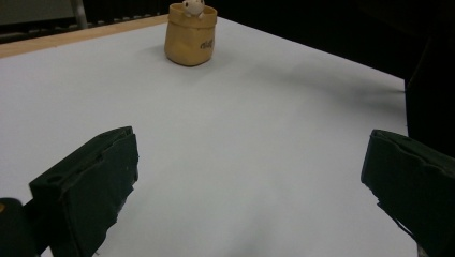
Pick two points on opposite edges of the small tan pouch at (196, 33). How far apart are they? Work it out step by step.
Physical size ≈ 7.2 cm
Edge pixels: (167, 30), (214, 35)
Size in pixels = sqrt((214 - 167)^2 + (35 - 30)^2) = 47 px
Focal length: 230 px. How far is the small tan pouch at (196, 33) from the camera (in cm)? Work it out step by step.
Distance from the camera = focal length * physical size / size in pixels = 230 * 7.2 / 47 = 35.2 cm
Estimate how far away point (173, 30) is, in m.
0.35
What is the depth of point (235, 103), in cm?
31.1
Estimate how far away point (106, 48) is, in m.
0.38
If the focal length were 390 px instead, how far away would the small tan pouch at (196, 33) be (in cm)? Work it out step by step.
Distance from the camera = focal length * physical size / size in pixels = 390 * 7.2 / 47 = 59.7 cm
